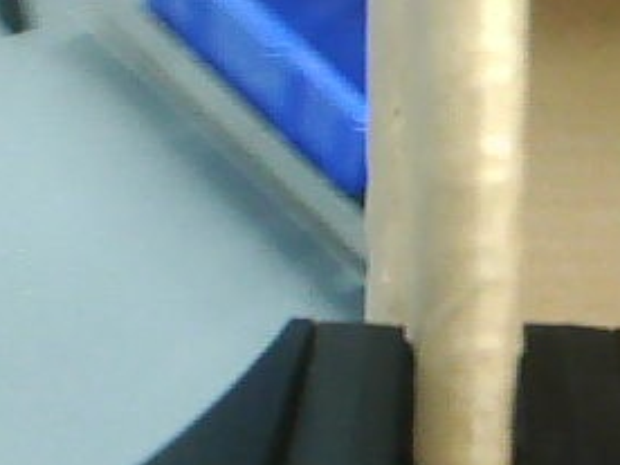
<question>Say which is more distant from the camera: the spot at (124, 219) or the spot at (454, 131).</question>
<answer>The spot at (124, 219) is more distant.</answer>
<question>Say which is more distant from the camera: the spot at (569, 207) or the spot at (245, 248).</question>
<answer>The spot at (245, 248) is more distant.</answer>
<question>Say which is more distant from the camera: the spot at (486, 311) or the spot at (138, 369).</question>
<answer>The spot at (138, 369) is more distant.</answer>
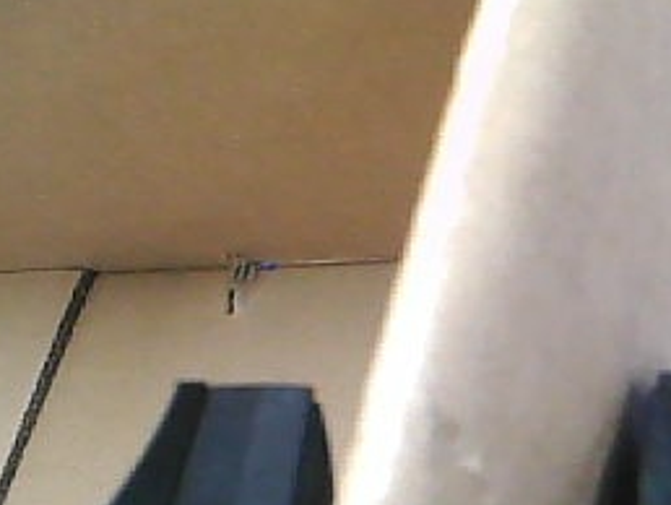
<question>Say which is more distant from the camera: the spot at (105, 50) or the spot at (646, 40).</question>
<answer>The spot at (105, 50) is more distant.</answer>
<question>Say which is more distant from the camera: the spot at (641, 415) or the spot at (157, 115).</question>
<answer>The spot at (157, 115) is more distant.</answer>
